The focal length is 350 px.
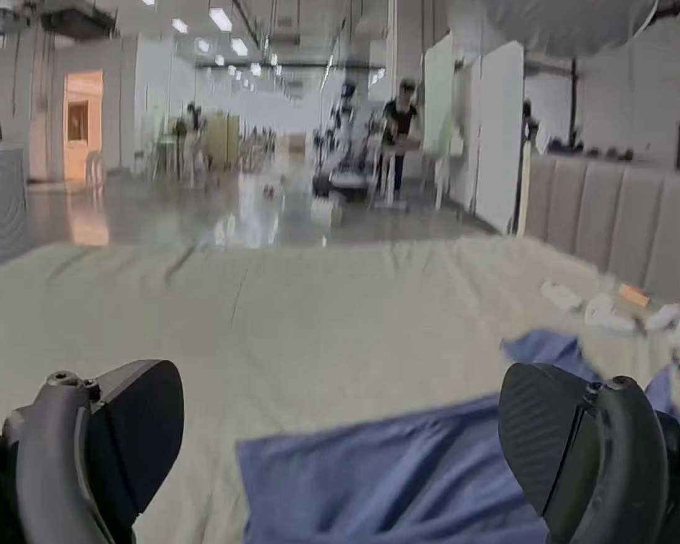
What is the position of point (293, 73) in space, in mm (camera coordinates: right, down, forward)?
(-948, -3920, 6277)

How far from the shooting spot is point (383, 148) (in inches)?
163.33

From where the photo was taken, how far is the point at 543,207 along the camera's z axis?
119.6 cm

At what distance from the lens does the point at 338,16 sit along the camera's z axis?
19.791ft

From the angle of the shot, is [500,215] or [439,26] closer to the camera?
[500,215]

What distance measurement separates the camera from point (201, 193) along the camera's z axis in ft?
15.51

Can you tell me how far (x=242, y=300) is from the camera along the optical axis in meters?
0.83

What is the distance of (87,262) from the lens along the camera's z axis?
3.138 feet

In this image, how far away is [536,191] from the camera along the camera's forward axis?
1231 millimetres

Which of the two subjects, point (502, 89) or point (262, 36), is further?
point (262, 36)

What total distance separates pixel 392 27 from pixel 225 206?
162.05 inches

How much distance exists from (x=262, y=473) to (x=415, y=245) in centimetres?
99.7

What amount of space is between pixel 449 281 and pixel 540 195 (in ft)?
2.00

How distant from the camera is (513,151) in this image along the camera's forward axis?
273.3cm

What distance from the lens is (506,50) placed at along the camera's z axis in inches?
100.54

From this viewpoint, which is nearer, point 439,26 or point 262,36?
point 439,26

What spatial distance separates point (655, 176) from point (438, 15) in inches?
230.54

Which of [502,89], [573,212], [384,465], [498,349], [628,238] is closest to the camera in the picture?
[384,465]

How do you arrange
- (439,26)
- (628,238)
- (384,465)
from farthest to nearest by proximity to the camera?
1. (439,26)
2. (628,238)
3. (384,465)

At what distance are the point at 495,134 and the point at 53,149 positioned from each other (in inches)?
290.61

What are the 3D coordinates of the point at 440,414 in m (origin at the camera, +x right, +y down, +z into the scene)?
(0.147, 0.216, 0.497)

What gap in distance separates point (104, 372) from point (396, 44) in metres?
6.10

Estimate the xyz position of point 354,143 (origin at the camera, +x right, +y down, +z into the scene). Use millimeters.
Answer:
(195, -1668, 4391)
